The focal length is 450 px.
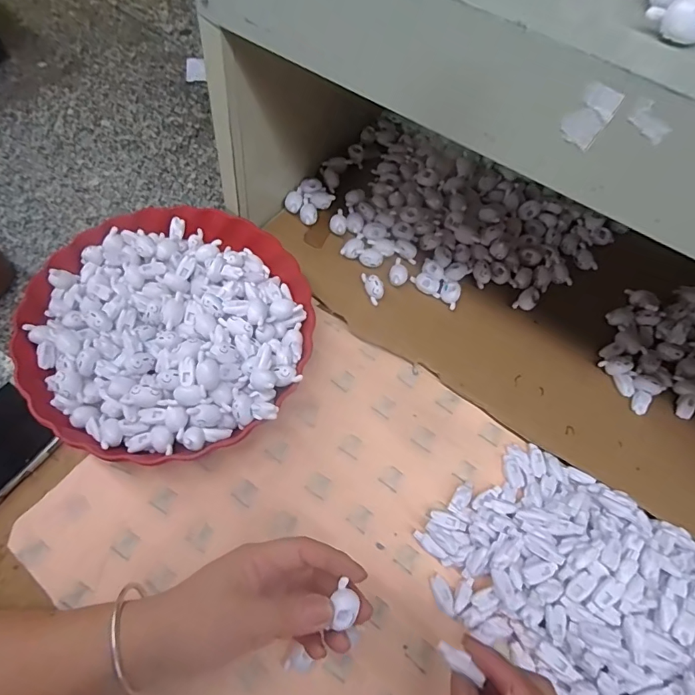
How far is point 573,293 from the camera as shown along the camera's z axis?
47.6cm

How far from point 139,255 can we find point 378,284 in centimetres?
22.4

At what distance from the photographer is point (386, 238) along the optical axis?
0.472m

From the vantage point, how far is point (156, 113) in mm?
564

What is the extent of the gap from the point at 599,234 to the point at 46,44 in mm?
745

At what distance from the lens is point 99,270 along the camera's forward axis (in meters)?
0.385

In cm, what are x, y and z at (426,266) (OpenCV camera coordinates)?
(7.8, -8.0, 46.1)

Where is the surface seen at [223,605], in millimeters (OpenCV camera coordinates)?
(-72, 150, 249)

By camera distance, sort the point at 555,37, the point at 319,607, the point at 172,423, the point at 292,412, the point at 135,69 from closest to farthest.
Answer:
the point at 555,37, the point at 319,607, the point at 172,423, the point at 292,412, the point at 135,69

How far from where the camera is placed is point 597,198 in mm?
238

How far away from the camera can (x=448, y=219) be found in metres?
0.485

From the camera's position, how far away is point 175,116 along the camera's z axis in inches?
22.23

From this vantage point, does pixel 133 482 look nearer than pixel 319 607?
No

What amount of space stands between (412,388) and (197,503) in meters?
0.213

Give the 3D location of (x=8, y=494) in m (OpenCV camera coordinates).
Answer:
(-0.267, 0.116, 0.329)

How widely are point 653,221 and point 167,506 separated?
36.5 centimetres

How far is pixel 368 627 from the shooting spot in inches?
12.84

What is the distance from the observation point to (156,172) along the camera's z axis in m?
0.517

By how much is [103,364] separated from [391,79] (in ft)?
0.920

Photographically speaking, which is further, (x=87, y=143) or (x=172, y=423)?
(x=87, y=143)

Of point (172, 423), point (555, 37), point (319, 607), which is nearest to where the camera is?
point (555, 37)

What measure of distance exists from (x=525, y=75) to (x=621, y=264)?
0.353m

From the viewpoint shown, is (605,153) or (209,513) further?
(209,513)
